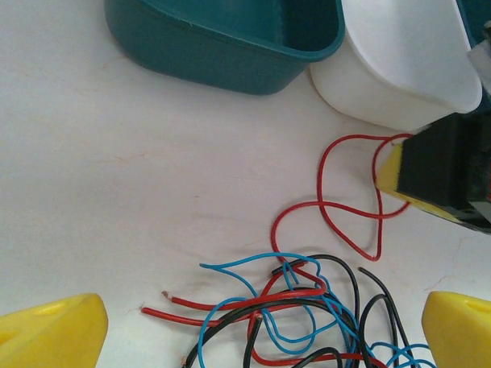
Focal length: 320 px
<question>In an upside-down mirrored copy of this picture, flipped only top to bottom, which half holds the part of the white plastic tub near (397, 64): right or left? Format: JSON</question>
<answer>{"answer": "right"}</answer>
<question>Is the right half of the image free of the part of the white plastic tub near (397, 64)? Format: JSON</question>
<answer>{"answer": "no"}</answer>
